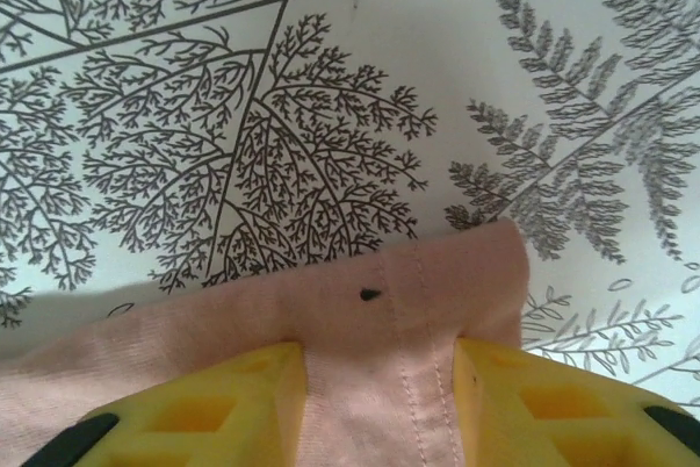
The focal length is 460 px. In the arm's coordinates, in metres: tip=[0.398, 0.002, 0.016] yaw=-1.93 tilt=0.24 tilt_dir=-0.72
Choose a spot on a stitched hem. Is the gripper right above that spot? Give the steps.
Stitched hem: at (405, 316)
Spot straight below the gripper: (379, 360)
Gap right in the image ≈ 0.005 m
Gap up in the image ≈ 0.010 m
Image right, in the arm's axes = (cos(yaw), sin(yaw)) = (cos(-1.93), sin(-1.93)) = (-0.352, -0.936)
Image up, in the arm's axes = (-sin(yaw), cos(yaw)) = (0.936, -0.352)
Move = gap right * image right + gap up * image up = 0.005 * (-0.352, -0.936) + 0.010 * (0.936, -0.352) = (0.008, -0.008) m
Goal = tip + move = (0.398, 0.002) + (0.008, -0.008) = (0.406, -0.006) m
Length of the move = sqrt(0.008^2 + (-0.008)^2) = 0.011 m
Lined up (within 0.02 m)? 0.011 < 0.02, so yes
